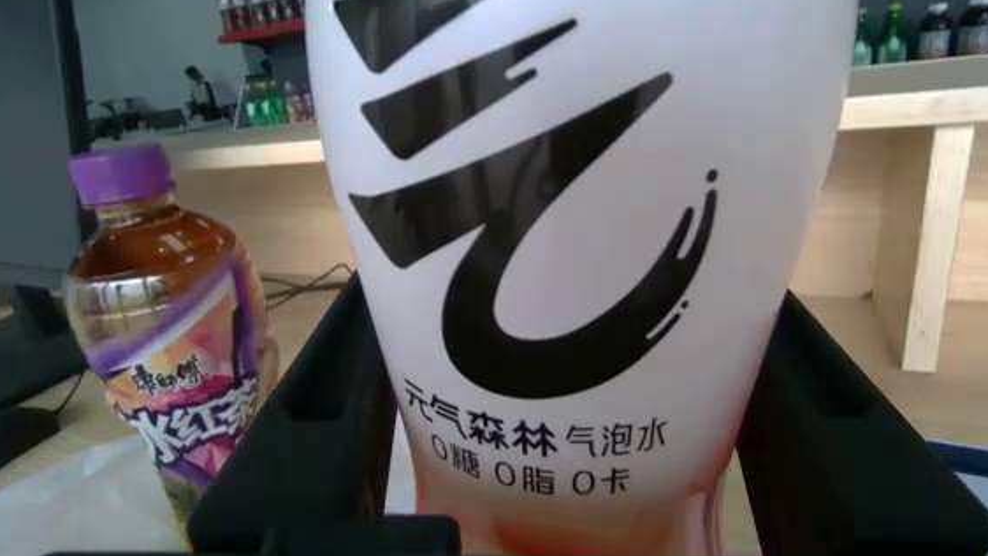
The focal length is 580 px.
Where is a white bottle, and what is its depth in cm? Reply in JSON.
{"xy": [577, 141], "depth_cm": 5.6}
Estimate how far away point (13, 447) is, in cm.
41.7
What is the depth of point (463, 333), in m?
0.070
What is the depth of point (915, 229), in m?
0.356
